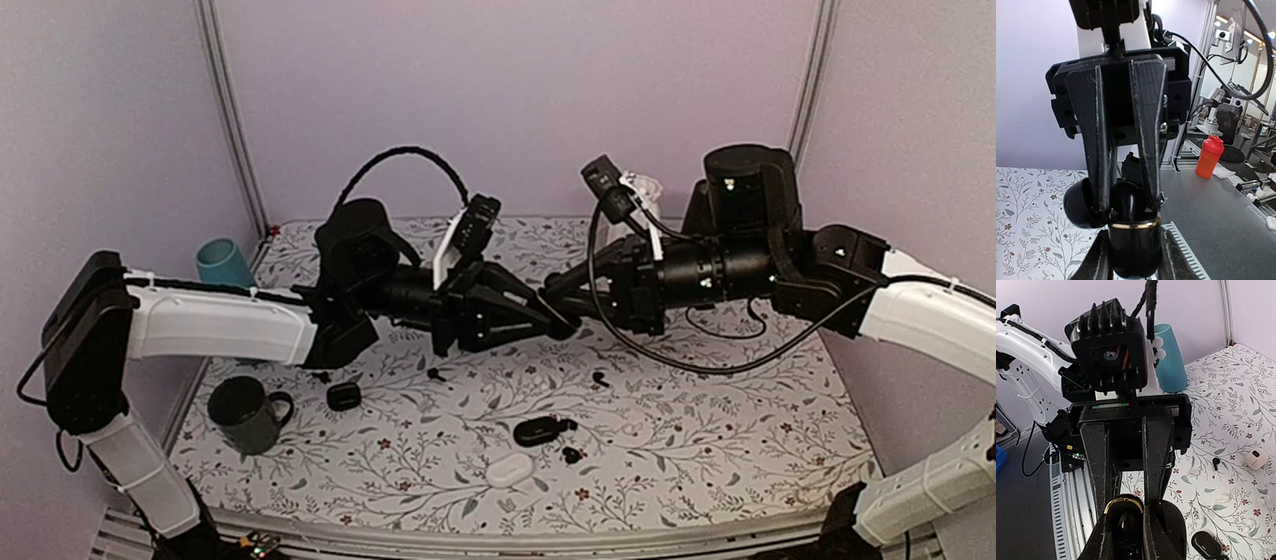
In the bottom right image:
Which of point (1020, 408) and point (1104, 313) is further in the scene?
point (1020, 408)

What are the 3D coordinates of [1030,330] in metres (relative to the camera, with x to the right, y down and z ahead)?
(-0.174, -0.151, 0.276)

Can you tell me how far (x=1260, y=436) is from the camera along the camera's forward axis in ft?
1.439

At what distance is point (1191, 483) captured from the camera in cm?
42.1

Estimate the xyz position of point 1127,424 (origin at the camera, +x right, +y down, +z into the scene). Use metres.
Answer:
(-0.006, 0.003, 0.144)

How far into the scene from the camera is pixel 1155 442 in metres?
0.128

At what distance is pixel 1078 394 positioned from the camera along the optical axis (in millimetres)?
255

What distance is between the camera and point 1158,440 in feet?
0.424

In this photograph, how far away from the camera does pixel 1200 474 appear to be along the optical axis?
0.429m

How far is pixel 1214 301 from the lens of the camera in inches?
26.39

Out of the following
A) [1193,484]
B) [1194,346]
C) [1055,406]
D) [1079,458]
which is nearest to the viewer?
[1193,484]

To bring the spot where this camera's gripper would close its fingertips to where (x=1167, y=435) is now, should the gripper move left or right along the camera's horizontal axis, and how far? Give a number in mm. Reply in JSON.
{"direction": "right", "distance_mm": 25}

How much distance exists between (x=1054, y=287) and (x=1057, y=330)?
147 millimetres

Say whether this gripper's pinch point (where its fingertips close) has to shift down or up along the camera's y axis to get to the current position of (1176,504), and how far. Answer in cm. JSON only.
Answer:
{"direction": "down", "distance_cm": 12.9}

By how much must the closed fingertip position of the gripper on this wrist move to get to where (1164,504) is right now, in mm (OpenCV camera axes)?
(19, -7, 4)

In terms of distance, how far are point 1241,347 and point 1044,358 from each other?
77.4 cm

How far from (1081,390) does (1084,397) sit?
0.011 metres

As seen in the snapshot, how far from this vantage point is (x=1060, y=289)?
0.495 meters

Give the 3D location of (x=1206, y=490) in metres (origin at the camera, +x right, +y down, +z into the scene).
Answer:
(0.155, 0.152, 0.398)

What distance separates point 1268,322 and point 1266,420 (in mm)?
370

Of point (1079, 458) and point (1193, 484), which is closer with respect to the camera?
point (1193, 484)

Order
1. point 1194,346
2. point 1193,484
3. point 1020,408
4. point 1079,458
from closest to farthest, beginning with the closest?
point 1193,484
point 1079,458
point 1020,408
point 1194,346

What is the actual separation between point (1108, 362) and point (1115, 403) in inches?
2.27

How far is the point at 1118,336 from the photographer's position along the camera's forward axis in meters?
0.083

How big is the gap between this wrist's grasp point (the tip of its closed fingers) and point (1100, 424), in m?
0.070

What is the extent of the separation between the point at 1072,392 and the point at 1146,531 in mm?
223
